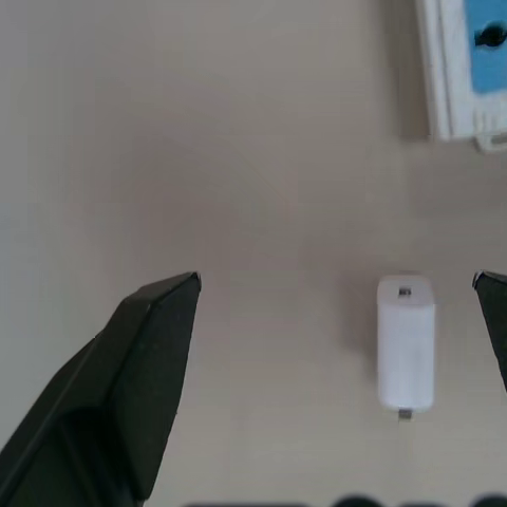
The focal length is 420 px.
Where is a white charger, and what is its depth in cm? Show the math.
Location: (407, 306)
Endpoints: (379, 347), (435, 346)
Apparent size = √((435 − 379)² + (347 − 346)²) = 56 px
True size ≈ 2.2 cm
Depth = focal length × true size ÷ apparent size = 420 × 2.2 ÷ 56 = 16.5 cm
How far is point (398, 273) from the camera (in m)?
0.188
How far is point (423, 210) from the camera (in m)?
0.177
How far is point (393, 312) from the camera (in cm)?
16.6
